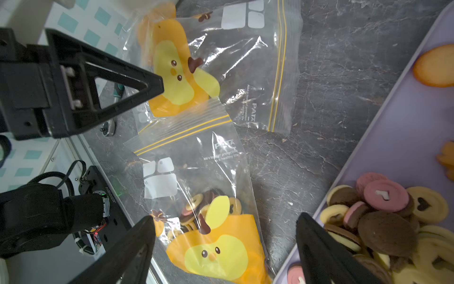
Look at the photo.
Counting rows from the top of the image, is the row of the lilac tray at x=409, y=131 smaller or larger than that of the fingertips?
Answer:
Smaller
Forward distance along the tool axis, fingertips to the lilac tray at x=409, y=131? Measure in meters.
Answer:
0.089 m
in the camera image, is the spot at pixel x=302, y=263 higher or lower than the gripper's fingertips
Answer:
Lower
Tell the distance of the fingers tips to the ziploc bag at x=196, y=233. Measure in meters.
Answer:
0.107 m
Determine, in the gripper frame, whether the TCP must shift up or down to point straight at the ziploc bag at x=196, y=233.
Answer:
Down
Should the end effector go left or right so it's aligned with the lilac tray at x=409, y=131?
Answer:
Right
